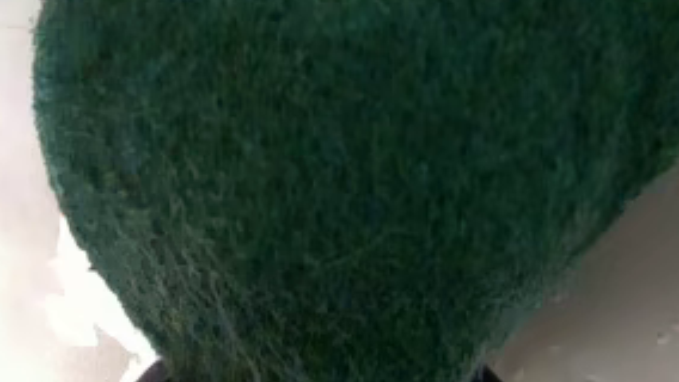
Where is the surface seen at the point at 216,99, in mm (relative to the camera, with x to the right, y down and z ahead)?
(-10, -8, 63)

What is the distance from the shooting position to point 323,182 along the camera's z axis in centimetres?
6.3

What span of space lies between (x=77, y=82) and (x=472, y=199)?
0.04 m

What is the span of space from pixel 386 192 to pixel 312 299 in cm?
1.1

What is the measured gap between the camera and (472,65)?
0.06 metres

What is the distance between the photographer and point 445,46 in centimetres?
6.1

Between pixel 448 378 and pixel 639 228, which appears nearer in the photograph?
pixel 448 378

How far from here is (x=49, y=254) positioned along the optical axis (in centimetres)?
10.0

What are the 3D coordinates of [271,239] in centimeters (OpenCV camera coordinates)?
(-0.6, 0.4, 6.5)

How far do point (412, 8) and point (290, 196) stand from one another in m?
0.02

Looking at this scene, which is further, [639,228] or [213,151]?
[639,228]

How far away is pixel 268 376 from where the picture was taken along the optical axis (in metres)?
0.07

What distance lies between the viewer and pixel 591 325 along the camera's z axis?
0.322 feet

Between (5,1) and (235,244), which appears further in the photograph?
(5,1)

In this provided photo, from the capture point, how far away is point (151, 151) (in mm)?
65

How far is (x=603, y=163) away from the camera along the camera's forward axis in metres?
0.06

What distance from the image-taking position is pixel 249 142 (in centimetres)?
6.3

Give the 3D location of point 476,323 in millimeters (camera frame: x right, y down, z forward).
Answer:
(11, 11, 66)

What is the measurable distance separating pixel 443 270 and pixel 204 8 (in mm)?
29

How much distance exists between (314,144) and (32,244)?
2.11 inches

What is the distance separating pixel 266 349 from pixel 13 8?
5.2cm
